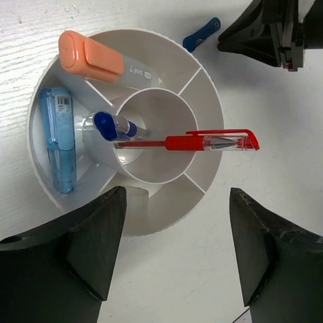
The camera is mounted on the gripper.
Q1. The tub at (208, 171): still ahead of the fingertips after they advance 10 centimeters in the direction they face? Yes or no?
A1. No.

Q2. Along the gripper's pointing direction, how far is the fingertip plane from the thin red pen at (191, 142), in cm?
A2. 4 centimeters.

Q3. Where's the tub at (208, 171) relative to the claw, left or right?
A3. Right.

